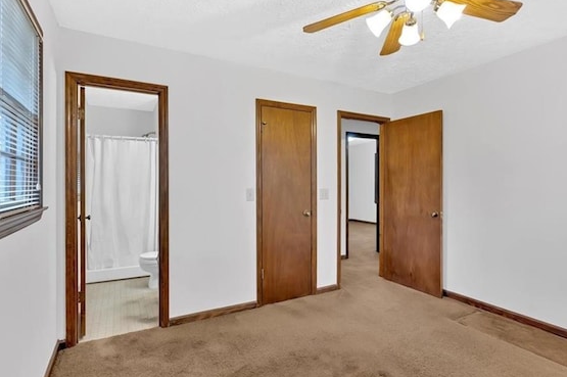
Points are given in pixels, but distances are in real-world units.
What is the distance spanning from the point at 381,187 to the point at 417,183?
1.83 feet

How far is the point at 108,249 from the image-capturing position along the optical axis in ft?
13.6

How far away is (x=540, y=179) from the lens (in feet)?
9.34

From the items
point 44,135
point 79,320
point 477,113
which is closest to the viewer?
point 44,135

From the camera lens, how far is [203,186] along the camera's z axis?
2983 millimetres

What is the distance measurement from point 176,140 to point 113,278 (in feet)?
7.68

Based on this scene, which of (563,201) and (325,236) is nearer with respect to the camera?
(563,201)

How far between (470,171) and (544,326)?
1456mm

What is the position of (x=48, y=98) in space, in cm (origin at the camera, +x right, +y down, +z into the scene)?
(-149, -57, 212)

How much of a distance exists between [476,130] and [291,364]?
274 centimetres

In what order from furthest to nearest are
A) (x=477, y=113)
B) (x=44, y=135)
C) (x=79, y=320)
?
(x=477, y=113) > (x=79, y=320) > (x=44, y=135)

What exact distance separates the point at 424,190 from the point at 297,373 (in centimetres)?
246

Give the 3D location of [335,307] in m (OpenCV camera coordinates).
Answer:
(0.51, 1.15, 3.30)

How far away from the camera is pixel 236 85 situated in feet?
10.4

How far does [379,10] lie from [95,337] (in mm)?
3050

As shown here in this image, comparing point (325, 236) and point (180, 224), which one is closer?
point (180, 224)

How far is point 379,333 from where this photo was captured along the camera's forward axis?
8.95 feet

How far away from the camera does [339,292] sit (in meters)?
3.72

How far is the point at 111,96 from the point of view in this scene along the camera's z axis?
415 cm

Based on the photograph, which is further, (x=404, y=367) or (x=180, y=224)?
(x=180, y=224)

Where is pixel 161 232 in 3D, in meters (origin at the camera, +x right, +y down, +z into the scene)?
(-1.01, 0.37, 2.79)

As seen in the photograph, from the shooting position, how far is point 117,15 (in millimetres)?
2279

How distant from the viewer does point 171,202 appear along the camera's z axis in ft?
9.26
